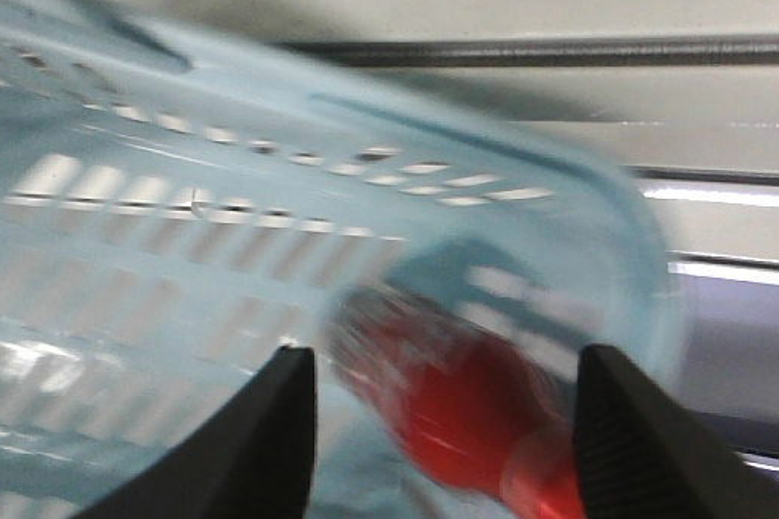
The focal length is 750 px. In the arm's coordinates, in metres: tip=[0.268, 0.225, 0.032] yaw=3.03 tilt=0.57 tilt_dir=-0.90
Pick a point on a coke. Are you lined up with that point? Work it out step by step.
Coke: pixel (468, 421)
Going straight down, the gripper lands at: (600, 320)
Offset right in the image ≈ -0.032 m
Offset up in the image ≈ -0.029 m
Image right, in the arm's axes = (cos(yaw), sin(yaw)) = (cos(3.03), sin(3.03)) = (-0.994, 0.111)
Image up, in the arm's axes = (-sin(yaw), cos(yaw)) = (-0.111, -0.994)
Move = offset right × image right + offset up × image up = -0.032 × (-0.994, 0.111) + (-0.029) × (-0.111, -0.994) = (0.035, 0.025) m
Goal = tip + move = (0.268, 0.225) + (0.035, 0.025) = (0.303, 0.250) m
Distance to move = √(0.035² + 0.025²) = 0.043 m
Lined up (within 0.02 m)? 0.043 ≥ 0.02, so no
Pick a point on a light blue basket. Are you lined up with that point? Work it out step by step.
Light blue basket: pixel (143, 223)
Going straight down, the gripper lands at: (600, 320)
Offset right in the image ≈ -0.210 m
Offset up in the image ≈ 0.027 m
Image right, in the arm's axes = (cos(yaw), sin(yaw)) = (cos(3.03), sin(3.03)) = (-0.994, 0.111)
Image up, in the arm's axes = (-sin(yaw), cos(yaw)) = (-0.111, -0.994)
Move = offset right × image right + offset up × image up = -0.210 × (-0.994, 0.111) + 0.027 × (-0.111, -0.994) = (0.206, -0.050) m
Goal = tip + move = (0.268, 0.225) + (0.206, -0.050) = (0.474, 0.175) m
Distance to move = √(0.206² + (-0.050)²) = 0.212 m
Lined up (within 0.02 m)? 0.212 ≥ 0.02, so no
